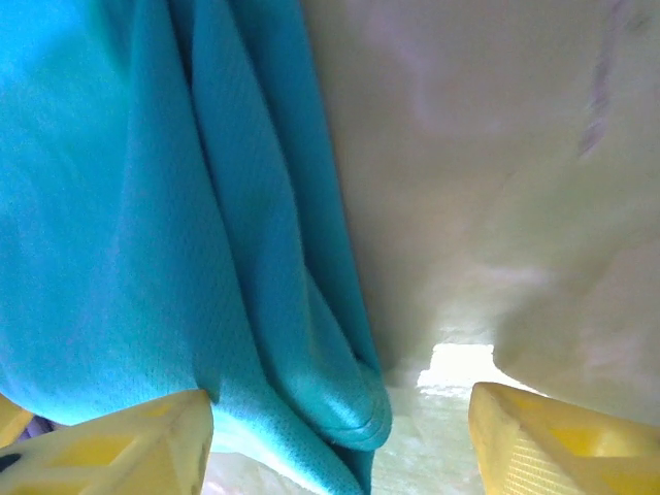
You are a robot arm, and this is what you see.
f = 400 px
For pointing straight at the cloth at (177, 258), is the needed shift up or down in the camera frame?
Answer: Up.
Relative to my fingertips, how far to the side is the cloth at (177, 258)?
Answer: 0.038 meters to the left.
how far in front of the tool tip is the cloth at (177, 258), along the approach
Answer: 0.014 meters.
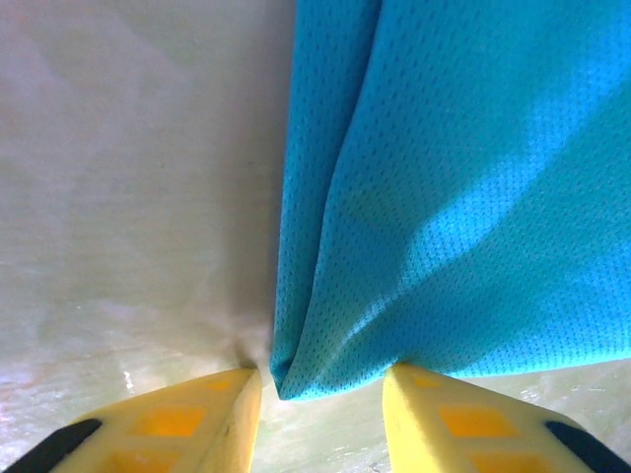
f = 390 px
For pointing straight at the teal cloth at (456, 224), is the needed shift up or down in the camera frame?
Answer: Up.
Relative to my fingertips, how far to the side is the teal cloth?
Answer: 0.029 meters to the right.
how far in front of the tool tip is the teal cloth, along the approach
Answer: 0.005 meters.
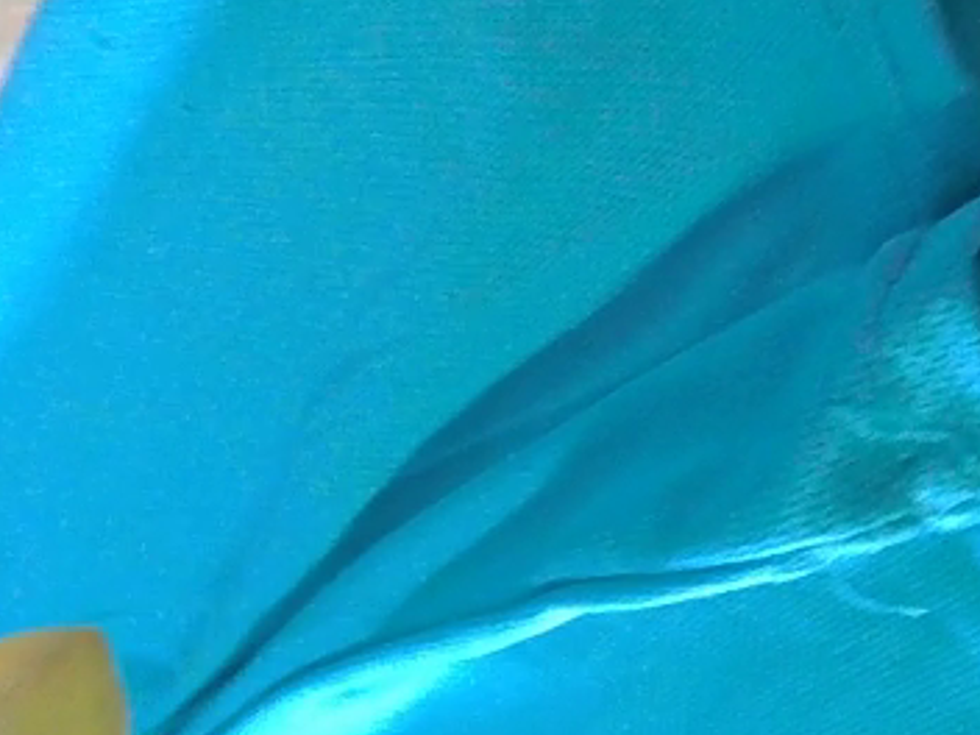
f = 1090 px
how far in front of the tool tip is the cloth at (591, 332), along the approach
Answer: 0.069 meters.
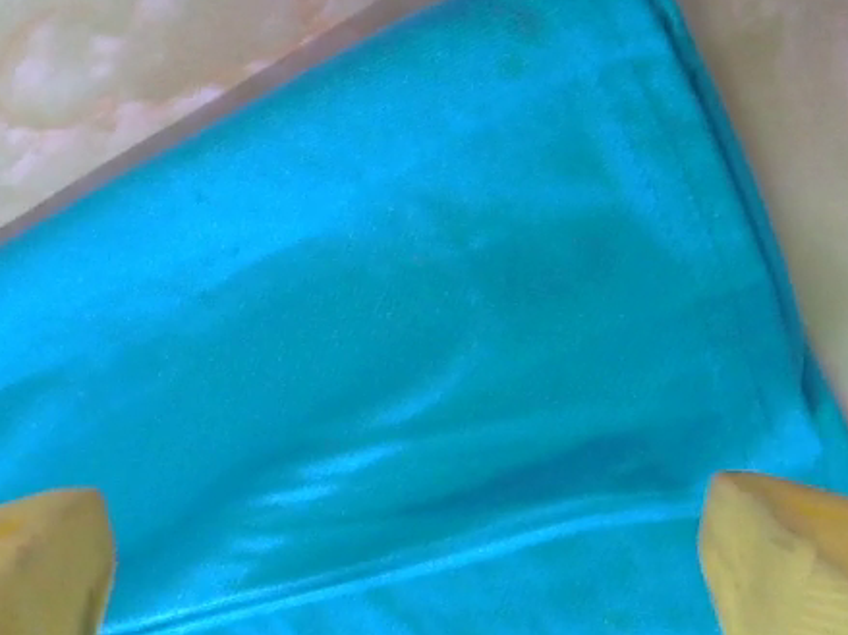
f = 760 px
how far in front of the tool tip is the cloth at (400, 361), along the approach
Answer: 0.082 meters.
